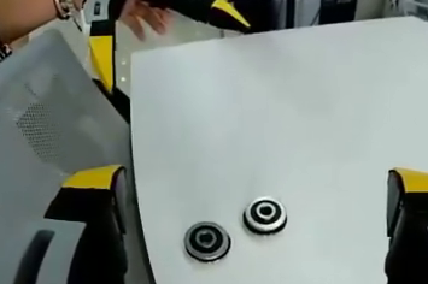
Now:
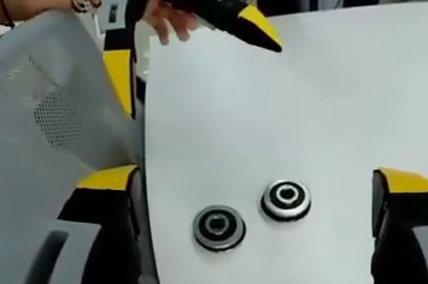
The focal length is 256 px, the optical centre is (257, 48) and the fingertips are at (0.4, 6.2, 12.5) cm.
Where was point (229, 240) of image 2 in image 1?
[217, 252]
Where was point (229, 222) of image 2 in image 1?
[216, 236]
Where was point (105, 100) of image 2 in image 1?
[87, 110]
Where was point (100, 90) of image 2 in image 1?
[83, 101]
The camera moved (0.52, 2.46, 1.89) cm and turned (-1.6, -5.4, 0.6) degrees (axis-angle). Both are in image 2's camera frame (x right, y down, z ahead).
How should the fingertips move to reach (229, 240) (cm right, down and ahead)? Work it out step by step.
Match in image 1: (217, 252)
Lens distortion: too large to triangulate
Estimated depth ≈ 15.5 cm
Right of the camera ≈ -2.1 cm
Down from the camera ≈ 14.8 cm
From the fingertips = (right, down, depth) − fingertips = (-2.1, 14.8, 15.5) − (0.4, 6.2, 12.5) = (-2.5, 8.6, 3.0) cm
Between the fingers? no
